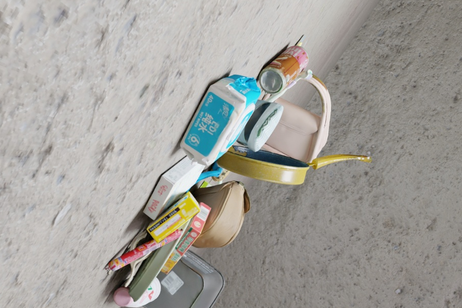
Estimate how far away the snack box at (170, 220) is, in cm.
79.7
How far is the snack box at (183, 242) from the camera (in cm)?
94.6
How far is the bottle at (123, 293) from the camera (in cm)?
105.3
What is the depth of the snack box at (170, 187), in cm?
79.6
